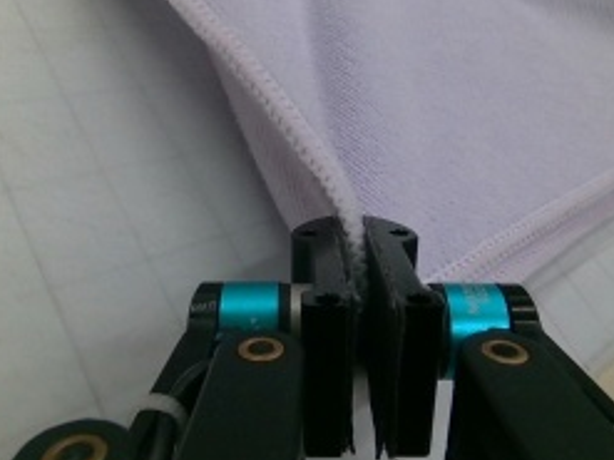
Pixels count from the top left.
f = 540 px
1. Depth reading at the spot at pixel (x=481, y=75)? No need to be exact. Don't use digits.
twenty-one centimetres
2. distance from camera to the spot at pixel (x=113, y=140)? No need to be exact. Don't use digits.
thirteen centimetres
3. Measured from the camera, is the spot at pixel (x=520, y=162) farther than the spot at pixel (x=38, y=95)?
yes
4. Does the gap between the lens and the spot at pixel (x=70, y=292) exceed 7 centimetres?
yes
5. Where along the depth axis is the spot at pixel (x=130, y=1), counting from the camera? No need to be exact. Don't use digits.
sixteen centimetres
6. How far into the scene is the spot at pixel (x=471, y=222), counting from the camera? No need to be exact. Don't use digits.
sixteen centimetres
